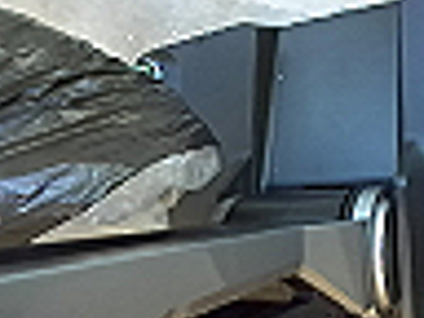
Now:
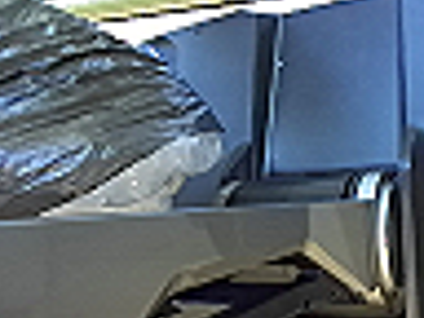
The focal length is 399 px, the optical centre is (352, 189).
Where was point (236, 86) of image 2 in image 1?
[236, 99]
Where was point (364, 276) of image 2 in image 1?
[359, 295]
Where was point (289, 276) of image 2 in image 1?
[285, 294]
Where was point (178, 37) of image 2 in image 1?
[178, 50]
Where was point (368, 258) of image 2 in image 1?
[364, 277]
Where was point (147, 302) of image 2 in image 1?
out of view
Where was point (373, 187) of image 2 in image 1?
[368, 206]
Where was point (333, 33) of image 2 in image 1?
[333, 47]
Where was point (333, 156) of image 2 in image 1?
[332, 170]
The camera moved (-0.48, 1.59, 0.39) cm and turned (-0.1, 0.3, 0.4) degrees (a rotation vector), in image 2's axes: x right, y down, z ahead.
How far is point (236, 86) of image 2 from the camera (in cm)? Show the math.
In image 1: (236, 99)
Lens distortion: small
Without the rotation = (236, 99) rotated by (0.1, -0.3, -0.4) degrees = (233, 99)
Shift in y = 99 - 86 = 13 px
Pixels from centre = 99 - 189 = -90 px
Depth = (focal length * move down - pixels from centre * move ahead) / shift = (399 * 1.59 - (-90) * 0.39) / 13 = (634.41 - (-35.1)) / 13 = 669.51 / 13 = 51.5 cm
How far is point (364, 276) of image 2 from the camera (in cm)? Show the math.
In image 1: (359, 295)
Lens distortion: small
Without the rotation = (359, 295) rotated by (0.1, -0.3, -0.4) degrees = (358, 294)
Shift in y = 294 - 276 = 18 px
Pixels from centre = 294 - 189 = 105 px
Depth = (focal length * move down - pixels from centre * move ahead) / shift = (399 * 1.59 - 105 * 0.39) / 18 = (634.41 - 40.95) / 18 = 593.46 / 18 = 33.0 cm
